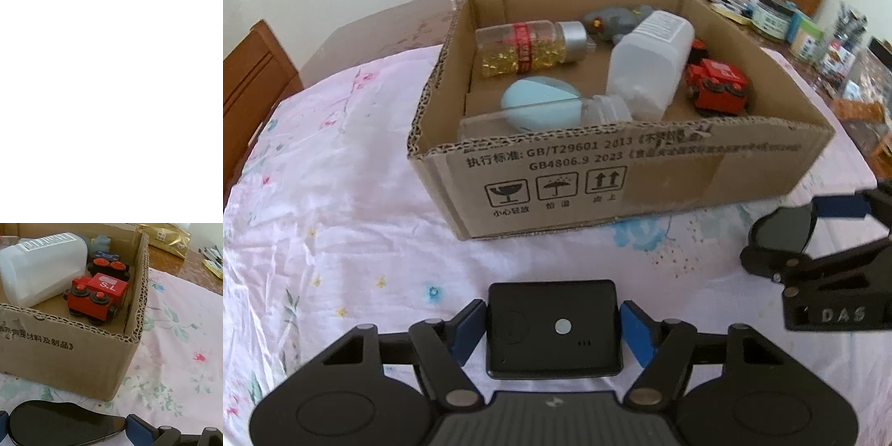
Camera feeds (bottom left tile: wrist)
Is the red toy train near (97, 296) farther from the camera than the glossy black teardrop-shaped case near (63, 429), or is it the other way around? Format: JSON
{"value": "red toy train"}

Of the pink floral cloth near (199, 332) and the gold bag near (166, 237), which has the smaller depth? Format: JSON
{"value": "pink floral cloth"}

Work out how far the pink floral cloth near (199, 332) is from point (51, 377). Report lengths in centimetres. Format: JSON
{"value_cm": 20.5}

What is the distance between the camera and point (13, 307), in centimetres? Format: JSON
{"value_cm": 10.8}

